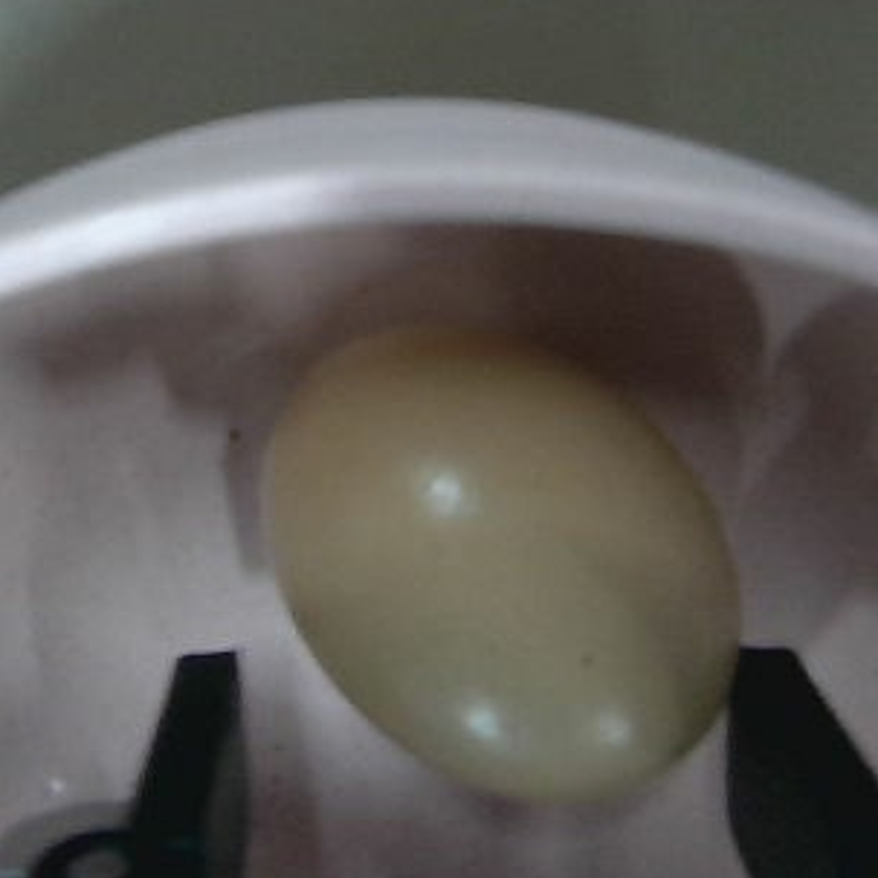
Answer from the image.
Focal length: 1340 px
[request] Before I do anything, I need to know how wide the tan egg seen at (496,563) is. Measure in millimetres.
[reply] 52 millimetres
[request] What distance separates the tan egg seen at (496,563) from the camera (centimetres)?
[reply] 12.4 centimetres
